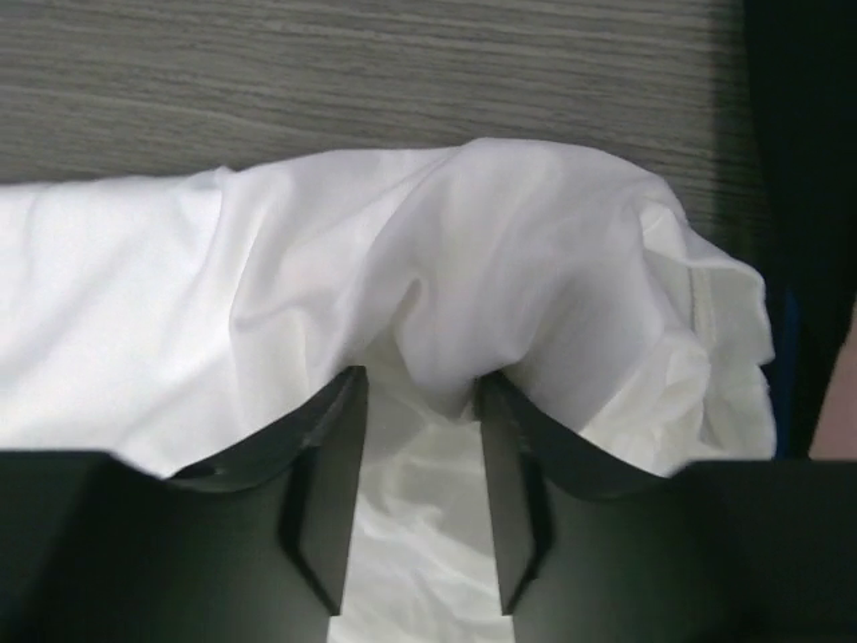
Sideways distance, fingertips to the cloth at pixel (177,308) in inches?

left 2.9

So how far away from us is the cloth at pixel (177,308) in this picture in inches?

6.2

